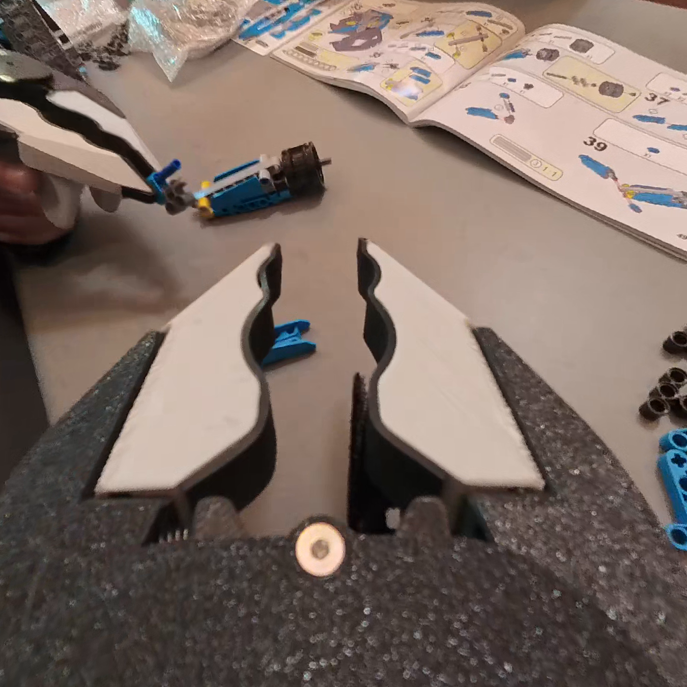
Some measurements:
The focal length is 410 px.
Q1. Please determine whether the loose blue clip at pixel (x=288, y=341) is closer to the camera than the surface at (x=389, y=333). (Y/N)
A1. N

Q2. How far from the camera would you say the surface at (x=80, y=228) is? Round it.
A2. The estimated depth of the surface at (x=80, y=228) from the camera is 30cm.

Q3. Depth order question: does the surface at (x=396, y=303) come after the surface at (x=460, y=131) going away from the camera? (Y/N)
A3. N

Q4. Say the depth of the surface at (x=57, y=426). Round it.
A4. The surface at (x=57, y=426) has a depth from the camera of 7cm.

